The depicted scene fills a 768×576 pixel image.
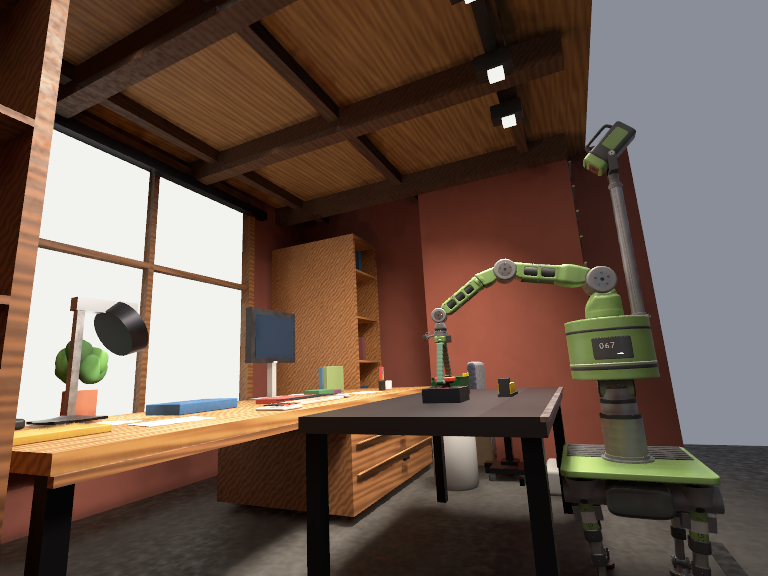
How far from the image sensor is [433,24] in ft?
8.804

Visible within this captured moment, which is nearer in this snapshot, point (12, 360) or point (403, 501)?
point (12, 360)

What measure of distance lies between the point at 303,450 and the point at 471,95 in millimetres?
2844

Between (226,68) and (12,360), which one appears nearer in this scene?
(12,360)

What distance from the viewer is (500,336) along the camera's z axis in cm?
417.6

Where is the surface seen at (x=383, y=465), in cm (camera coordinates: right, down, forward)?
(-0.4, 130.2, 295.4)

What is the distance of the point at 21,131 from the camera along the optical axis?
1.294 meters

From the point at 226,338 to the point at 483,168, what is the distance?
3343 mm

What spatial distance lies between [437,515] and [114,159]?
3.889 meters

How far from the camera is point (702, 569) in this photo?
1.436 m

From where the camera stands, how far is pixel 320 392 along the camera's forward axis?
3335 millimetres

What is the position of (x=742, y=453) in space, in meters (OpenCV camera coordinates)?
(3.406, 1.572, 3.826)

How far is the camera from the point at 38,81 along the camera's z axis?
1314 mm

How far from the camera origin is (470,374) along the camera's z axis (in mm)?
3525

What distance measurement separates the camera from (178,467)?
367.6cm

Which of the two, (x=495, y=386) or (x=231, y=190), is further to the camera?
(x=231, y=190)

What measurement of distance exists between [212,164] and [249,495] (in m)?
3.047

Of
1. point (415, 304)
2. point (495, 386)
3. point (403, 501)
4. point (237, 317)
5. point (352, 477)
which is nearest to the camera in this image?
point (352, 477)

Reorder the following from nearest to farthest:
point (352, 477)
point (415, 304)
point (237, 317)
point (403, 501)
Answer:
point (352, 477) < point (403, 501) < point (237, 317) < point (415, 304)

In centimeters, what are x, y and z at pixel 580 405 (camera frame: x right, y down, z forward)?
(183.8, 109.9, 376.8)

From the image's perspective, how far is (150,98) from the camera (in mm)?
3242

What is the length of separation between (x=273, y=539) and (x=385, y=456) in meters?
0.940

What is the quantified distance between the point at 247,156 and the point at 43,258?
1.812 meters
